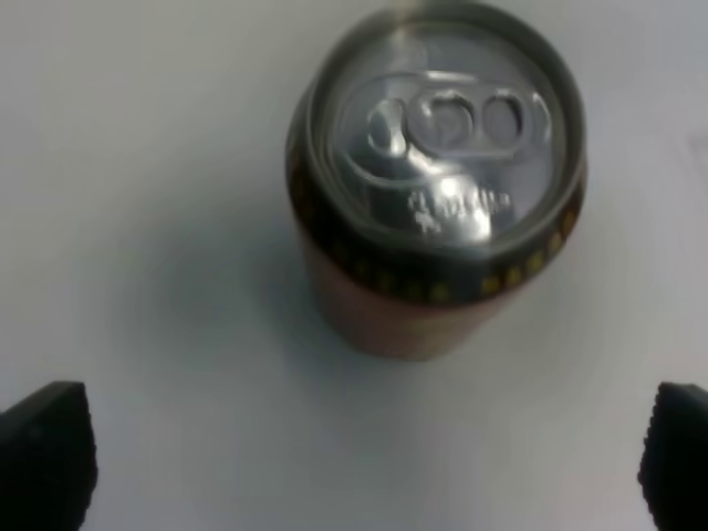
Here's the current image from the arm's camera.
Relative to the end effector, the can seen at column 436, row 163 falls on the right.
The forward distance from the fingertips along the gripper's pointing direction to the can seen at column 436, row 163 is 2.5 centimetres.
